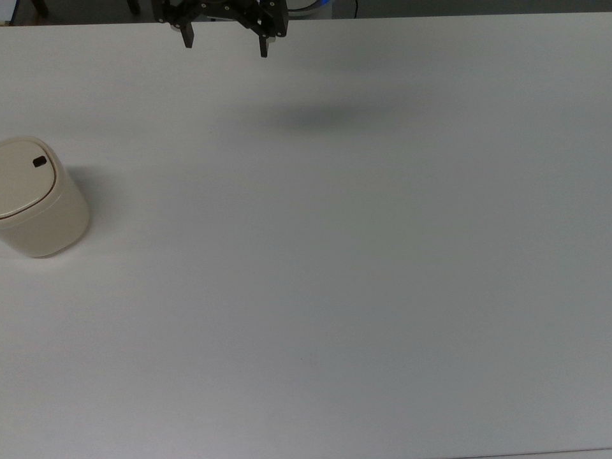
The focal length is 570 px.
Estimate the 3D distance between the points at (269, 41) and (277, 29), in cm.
3.3
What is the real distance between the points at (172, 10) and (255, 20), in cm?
9.9
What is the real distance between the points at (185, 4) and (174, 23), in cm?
2.6
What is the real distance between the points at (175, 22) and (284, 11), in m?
0.126
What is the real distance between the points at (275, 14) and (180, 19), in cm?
11.3
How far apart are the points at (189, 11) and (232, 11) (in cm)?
5.0
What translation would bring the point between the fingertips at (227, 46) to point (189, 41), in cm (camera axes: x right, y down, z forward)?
-4.3, 0.0, -1.7
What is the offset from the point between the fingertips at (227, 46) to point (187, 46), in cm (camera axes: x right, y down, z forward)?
-4.6, 0.3, -0.9
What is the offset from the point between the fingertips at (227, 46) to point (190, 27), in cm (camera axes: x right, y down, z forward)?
-4.1, -1.8, -1.6
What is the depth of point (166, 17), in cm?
65.1
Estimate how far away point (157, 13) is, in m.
0.640
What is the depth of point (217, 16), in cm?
63.8
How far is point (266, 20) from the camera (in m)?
0.659
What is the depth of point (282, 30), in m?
0.646
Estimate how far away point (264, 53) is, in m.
0.690
